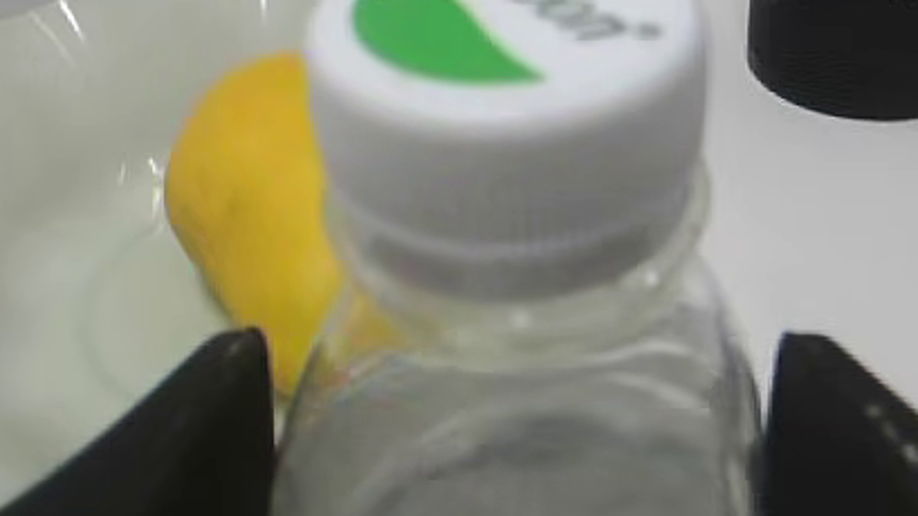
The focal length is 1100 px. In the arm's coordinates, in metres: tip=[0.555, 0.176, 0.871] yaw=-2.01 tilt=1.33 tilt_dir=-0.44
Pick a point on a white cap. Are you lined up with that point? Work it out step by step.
White cap: at (506, 68)
Where the gripper would land, going straight down: (518, 442)
Offset right in the picture ≈ 0.000 m
Offset up in the picture ≈ -0.012 m (measured in the arm's xy plane; from this camera angle, the point appears above the landing spot)
Picture right, in the arm's axes = (cos(yaw), sin(yaw)) = (cos(-2.01), sin(-2.01)) = (-0.425, -0.905)
Picture up, in the arm's axes = (-sin(yaw), cos(yaw)) = (0.905, -0.425)
Move = offset right × picture right + offset up × picture up = 0.000 × (-0.425, -0.905) + (-0.012) × (0.905, -0.425) = (-0.011, 0.005) m
New position = tip + move = (0.555, 0.176) + (-0.011, 0.005) = (0.544, 0.181) m
Length of the move = √((-0.011)² + 0.005²) = 0.012 m
Lined up (within 0.02 m)? 0.012 < 0.02, so yes
